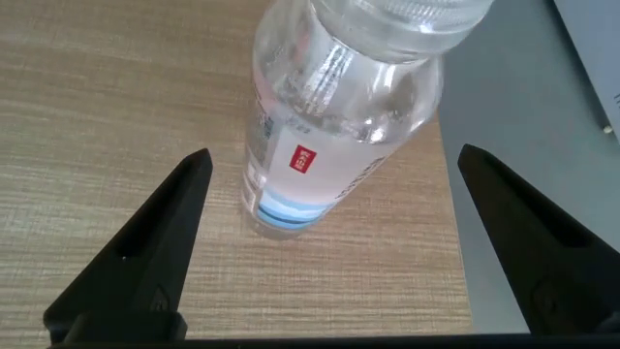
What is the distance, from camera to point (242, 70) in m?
0.286

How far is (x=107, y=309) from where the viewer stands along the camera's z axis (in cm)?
6.3

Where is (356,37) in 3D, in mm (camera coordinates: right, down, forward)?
(11, -30, 70)

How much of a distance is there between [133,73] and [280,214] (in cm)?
19.1

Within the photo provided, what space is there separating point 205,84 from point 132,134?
2.86 inches

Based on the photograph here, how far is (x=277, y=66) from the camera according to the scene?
89mm

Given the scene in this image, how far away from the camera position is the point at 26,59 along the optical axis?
0.241 m

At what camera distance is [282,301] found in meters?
0.221

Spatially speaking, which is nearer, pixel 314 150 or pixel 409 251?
pixel 314 150

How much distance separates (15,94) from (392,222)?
0.302 meters

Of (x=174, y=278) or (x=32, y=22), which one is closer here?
(x=174, y=278)

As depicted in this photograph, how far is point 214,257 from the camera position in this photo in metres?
0.221

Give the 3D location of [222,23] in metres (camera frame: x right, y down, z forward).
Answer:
(-0.080, -0.142, 0.299)

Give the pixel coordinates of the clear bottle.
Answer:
(329,144)

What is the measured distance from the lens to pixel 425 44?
68mm

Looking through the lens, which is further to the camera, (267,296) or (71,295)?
(267,296)

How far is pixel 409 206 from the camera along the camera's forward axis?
27.5 cm

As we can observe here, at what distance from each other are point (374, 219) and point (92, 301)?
22.2 cm
